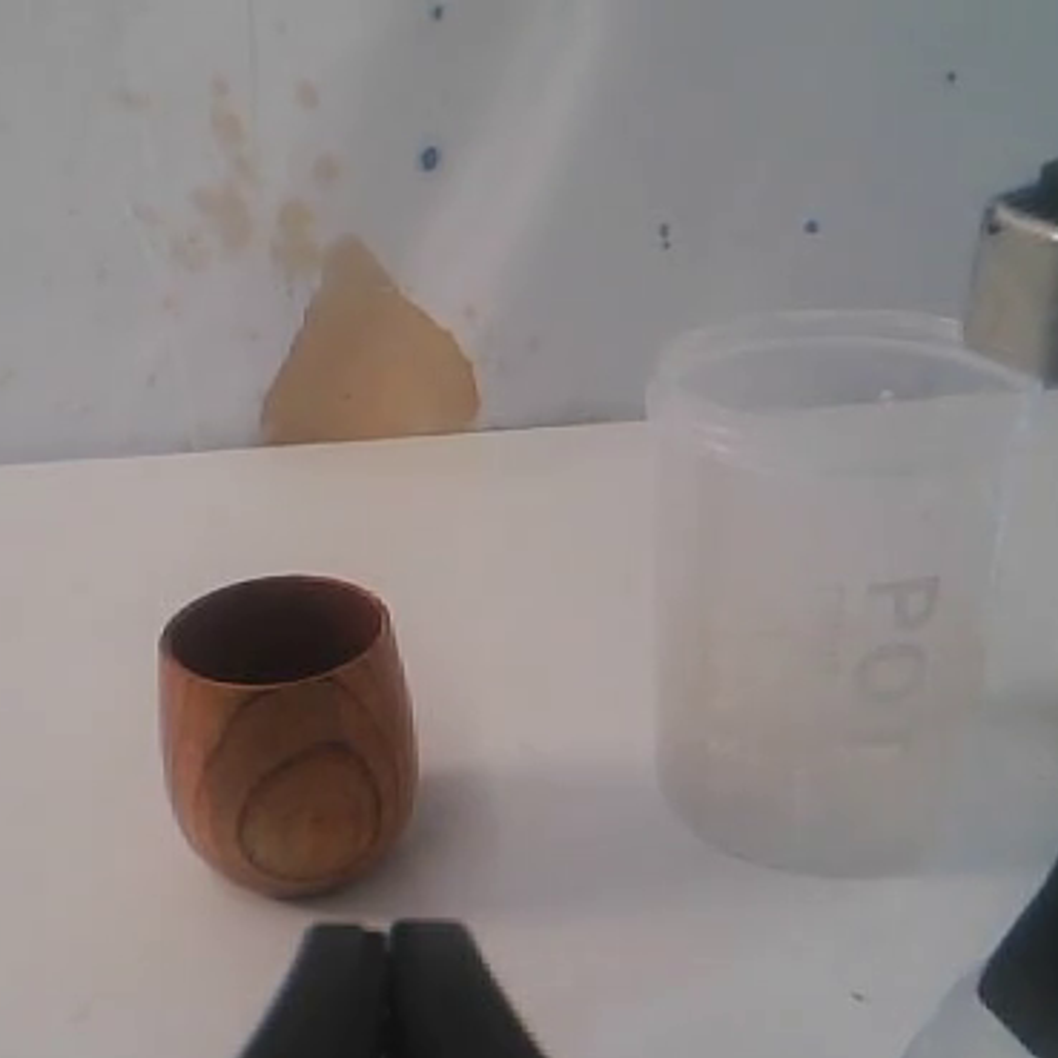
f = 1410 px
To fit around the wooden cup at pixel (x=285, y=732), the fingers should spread 0.070m.
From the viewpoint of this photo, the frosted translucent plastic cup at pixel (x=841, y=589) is 0.359m away.
